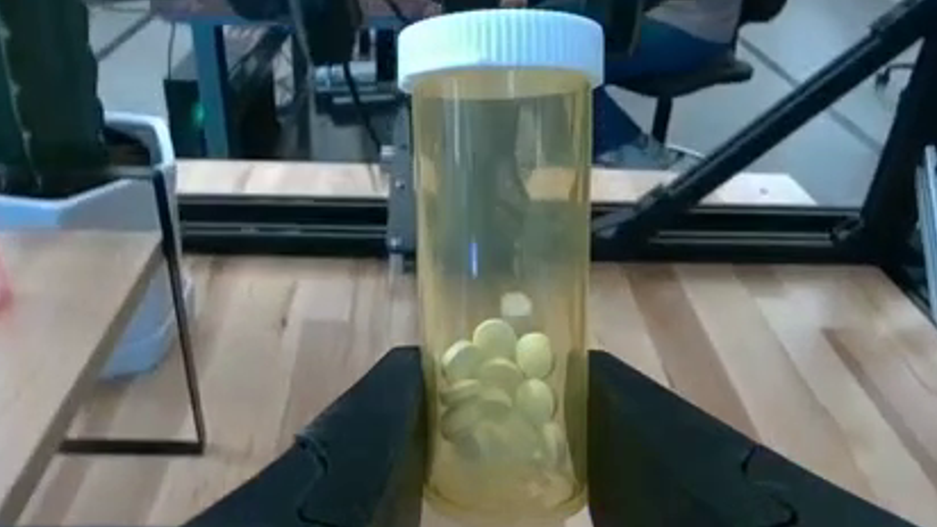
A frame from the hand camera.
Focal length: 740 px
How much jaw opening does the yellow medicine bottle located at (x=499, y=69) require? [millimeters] Roughly 23mm.
